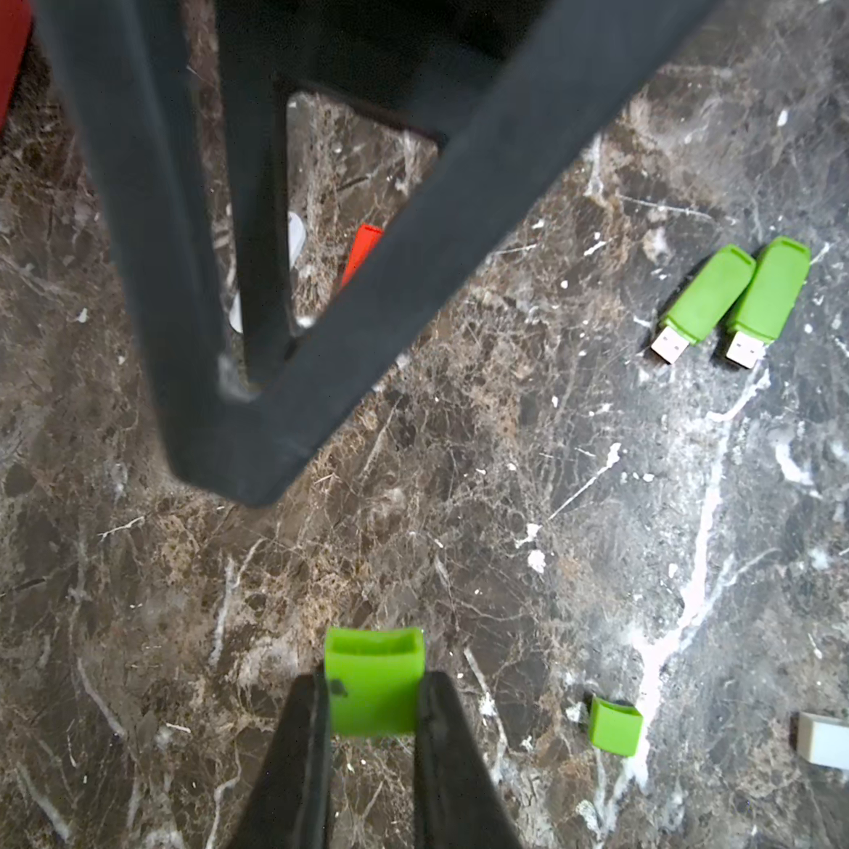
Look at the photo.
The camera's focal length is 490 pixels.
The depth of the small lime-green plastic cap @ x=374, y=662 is 3.5 inches.
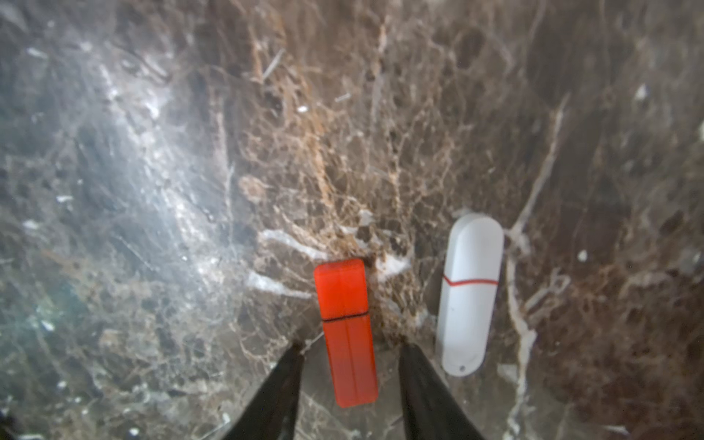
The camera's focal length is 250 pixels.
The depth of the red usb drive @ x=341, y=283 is 3.3 inches.
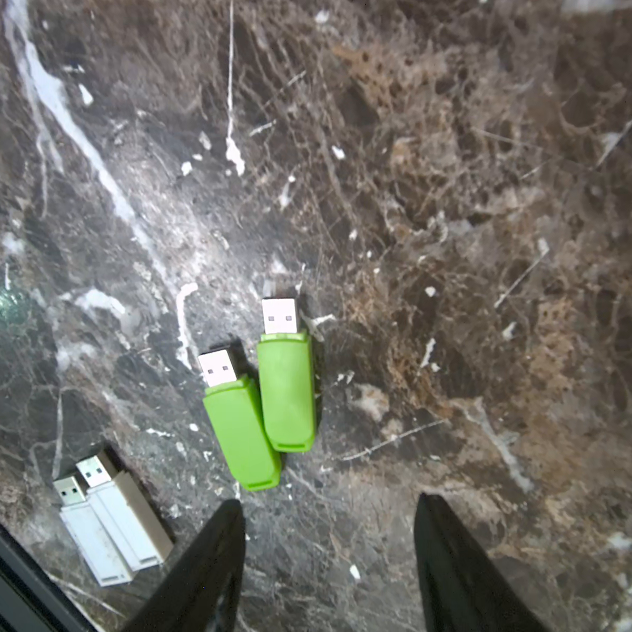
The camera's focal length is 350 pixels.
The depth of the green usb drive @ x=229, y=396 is 5.1 inches.
